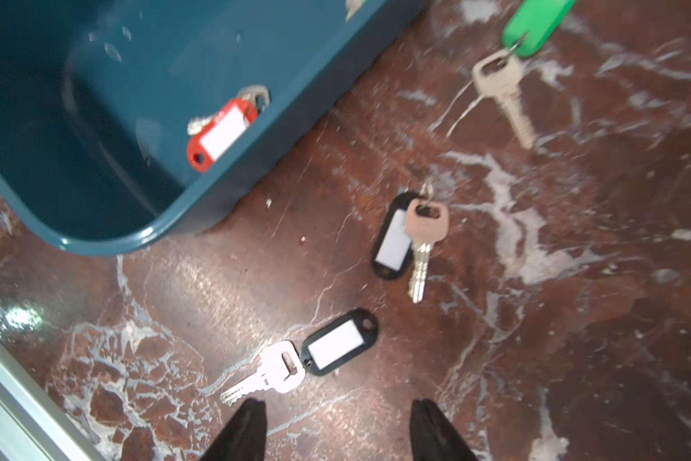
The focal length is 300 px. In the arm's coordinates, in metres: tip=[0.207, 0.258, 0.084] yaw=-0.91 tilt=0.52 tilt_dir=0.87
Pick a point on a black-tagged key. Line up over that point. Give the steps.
Black-tagged key: pixel (348, 335)
Where the gripper would land: (354, 339)
Gap right in the picture ≈ -0.004 m
Gap up in the picture ≈ 0.002 m
Picture right, in the arm's axes = (cos(yaw), sin(yaw)) = (cos(-0.91), sin(-0.91)) = (0.614, -0.790)
Picture up, in the arm's axes = (-sin(yaw), cos(yaw)) = (0.790, 0.614)
Move = gap right × picture right + gap up × picture up = -0.004 × (0.614, -0.790) + 0.002 × (0.790, 0.614) = (-0.001, 0.004) m
Target = tip + move = (0.207, 0.258) + (-0.001, 0.004) = (0.206, 0.262) m
Length of the move = √((-0.001)² + 0.004²) = 0.004 m
Lined up already (within 0.02 m)? 0.004 < 0.02, so yes
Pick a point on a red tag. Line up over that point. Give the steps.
Red tag: pixel (212, 142)
Where the gripper would land: (354, 339)
Gap right in the picture ≈ -0.084 m
Gap up in the picture ≈ 0.106 m
Picture right, in the arm's axes = (cos(yaw), sin(yaw)) = (cos(-0.91), sin(-0.91)) = (0.614, -0.790)
Picture up, in the arm's axes = (-sin(yaw), cos(yaw)) = (0.790, 0.614)
Move = gap right × picture right + gap up × picture up = -0.084 × (0.614, -0.790) + 0.106 × (0.790, 0.614) = (0.032, 0.131) m
Target = tip + move = (0.207, 0.258) + (0.032, 0.131) = (0.239, 0.389) m
Length of the move = √(0.032² + 0.131²) = 0.135 m
Lined up already (within 0.02 m)? 0.135 ≥ 0.02, so no
